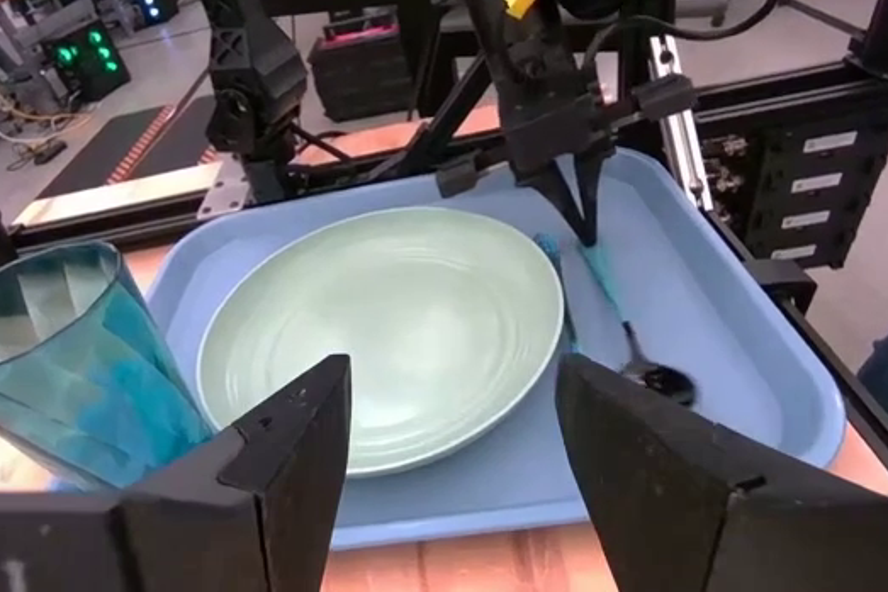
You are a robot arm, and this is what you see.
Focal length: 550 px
[request] Someone sees this photo directly on a screen. Which half, right or left, should they look at to find the cup? Answer in JSON.
[reply] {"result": "left"}
[request] In photo terms, if a rope tied to the cup is pulled rightwards, does the cup move toward the centre or away from the centre? Answer in JSON.
[reply] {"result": "toward the centre"}
